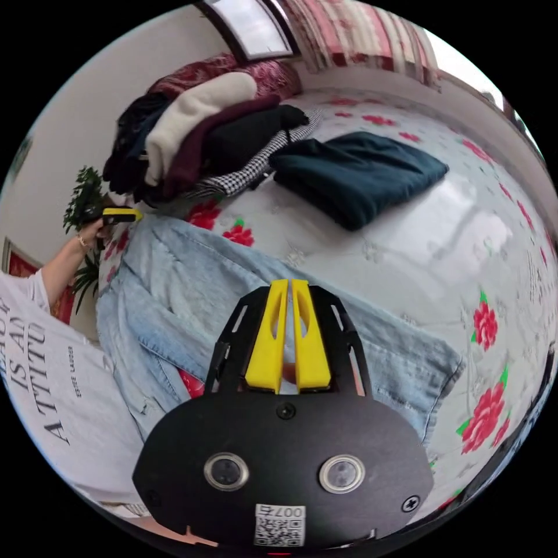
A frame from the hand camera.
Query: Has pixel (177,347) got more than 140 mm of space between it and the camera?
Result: Yes.
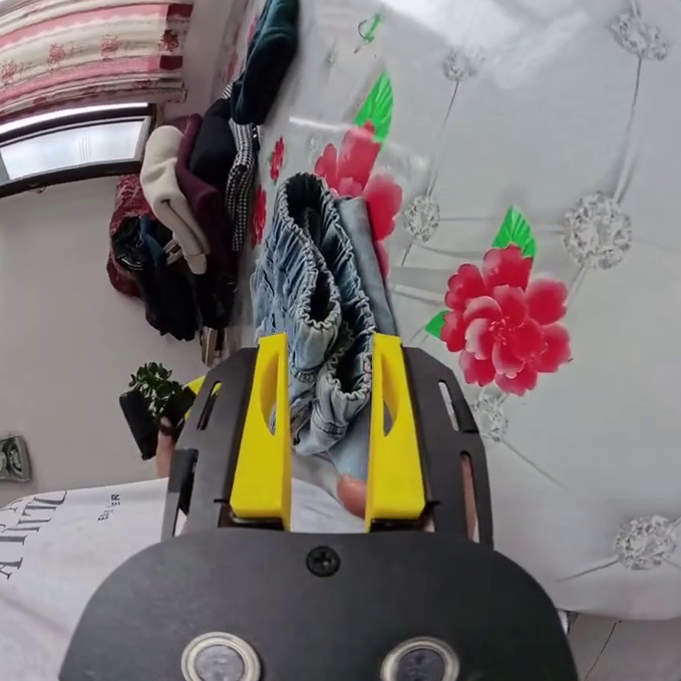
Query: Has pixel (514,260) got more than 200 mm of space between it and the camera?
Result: No.
